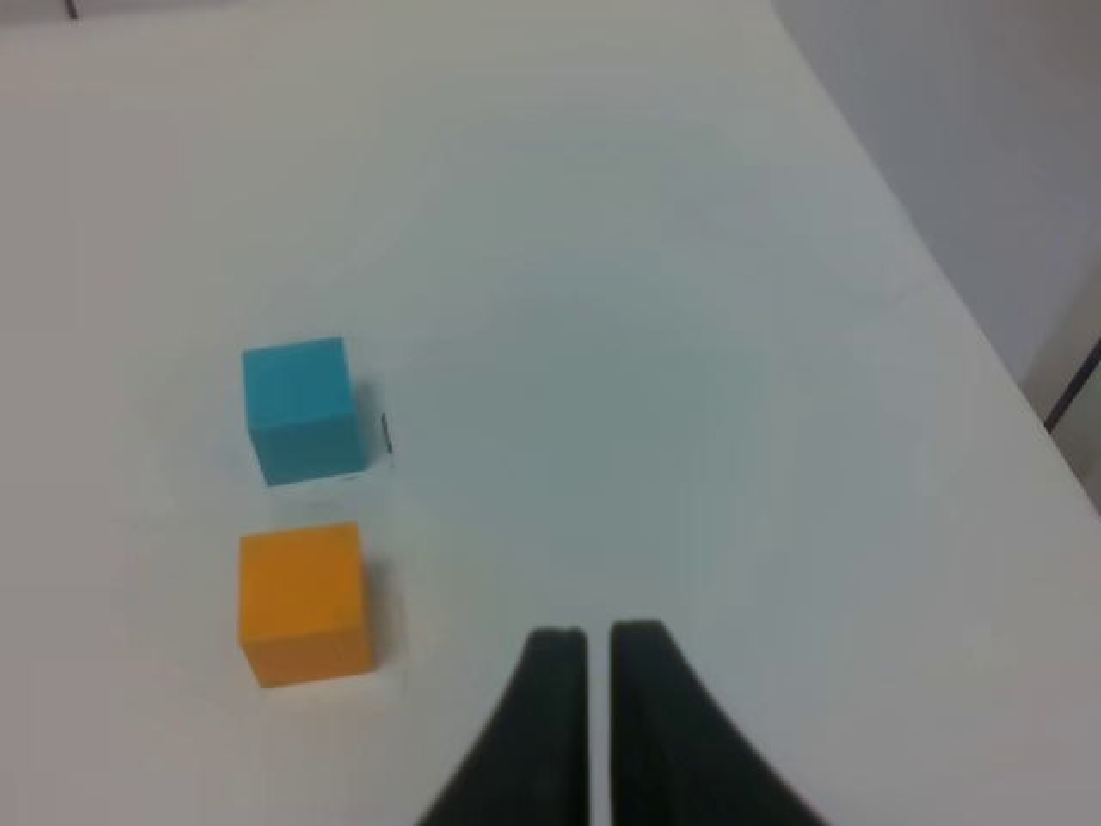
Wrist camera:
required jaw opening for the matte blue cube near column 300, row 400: 4.0 cm
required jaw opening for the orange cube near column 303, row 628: 4.2 cm
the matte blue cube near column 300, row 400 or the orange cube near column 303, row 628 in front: the orange cube
